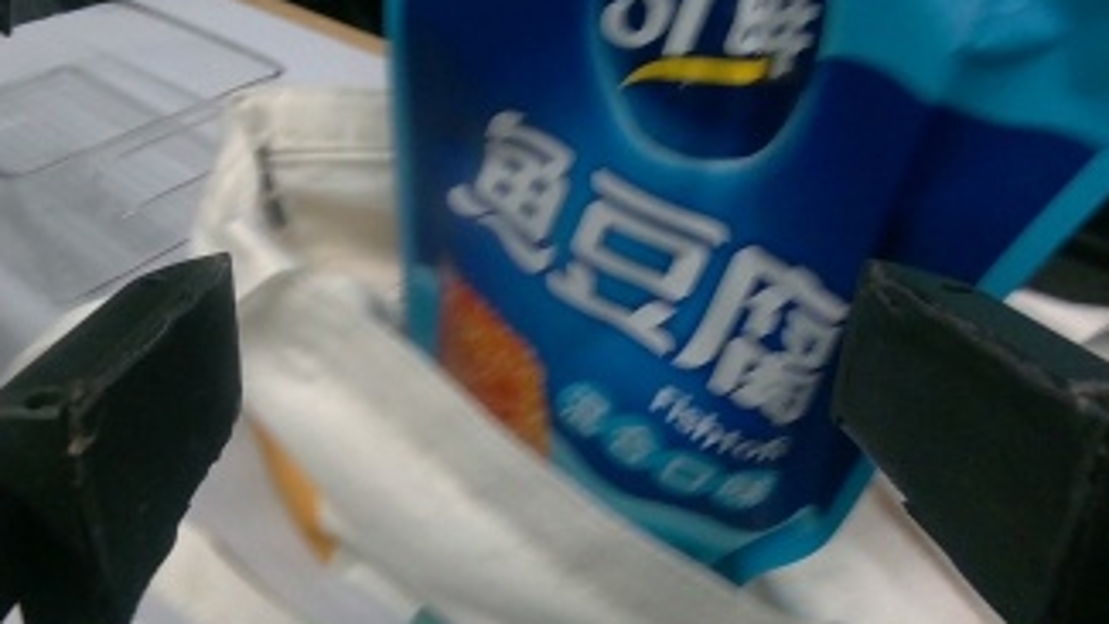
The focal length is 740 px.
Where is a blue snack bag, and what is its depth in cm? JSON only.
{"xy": [772, 66], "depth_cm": 15.5}
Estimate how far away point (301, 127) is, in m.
0.31
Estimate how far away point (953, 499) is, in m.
0.08
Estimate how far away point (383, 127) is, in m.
0.31
